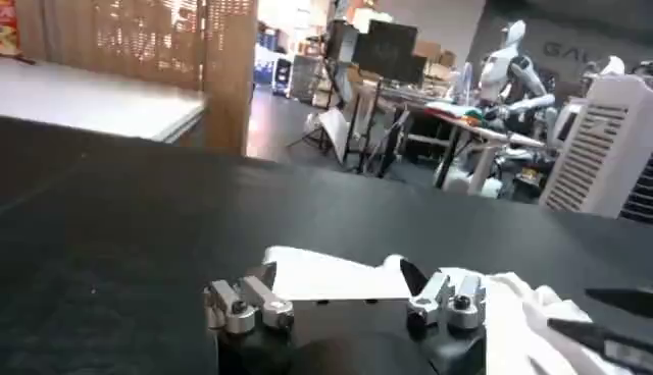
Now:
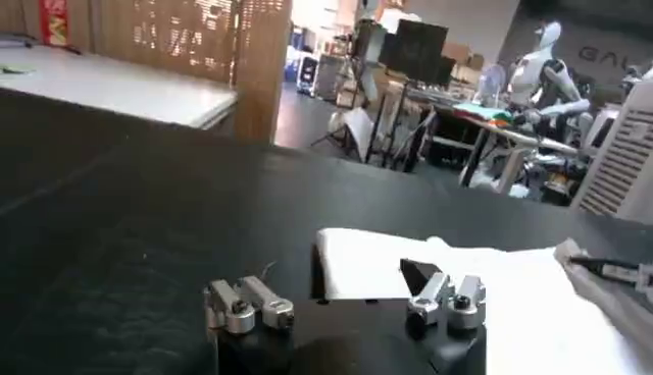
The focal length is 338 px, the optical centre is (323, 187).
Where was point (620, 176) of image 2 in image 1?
[585, 169]
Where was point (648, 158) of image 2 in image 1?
[609, 151]
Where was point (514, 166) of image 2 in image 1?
[486, 162]
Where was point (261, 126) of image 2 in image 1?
[233, 132]
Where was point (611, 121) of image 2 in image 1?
[574, 115]
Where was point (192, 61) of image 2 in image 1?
[160, 65]
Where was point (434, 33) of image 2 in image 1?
[404, 32]
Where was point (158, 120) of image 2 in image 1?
[120, 135]
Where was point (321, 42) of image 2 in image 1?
[295, 42]
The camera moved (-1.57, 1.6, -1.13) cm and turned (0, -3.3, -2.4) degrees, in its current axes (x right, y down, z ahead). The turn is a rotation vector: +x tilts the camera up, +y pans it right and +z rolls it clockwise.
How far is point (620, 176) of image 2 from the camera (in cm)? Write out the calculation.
Match in image 1: (585, 169)
Lens distortion: small
Without the rotation = (585, 169) rotated by (0, 3.3, 2.4) degrees = (618, 180)
Parallax in y = 180 − 176 = 4 px, too small to triangulate
Depth ≈ 134.4 cm
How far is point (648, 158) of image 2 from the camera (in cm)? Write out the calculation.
Match in image 1: (609, 151)
Lens distortion: small
Without the rotation = (609, 151) rotated by (0, 3.3, 2.4) degrees = (646, 162)
Parallax in y = 162 − 158 = 4 px, too small to triangulate
Depth ≈ 122.9 cm
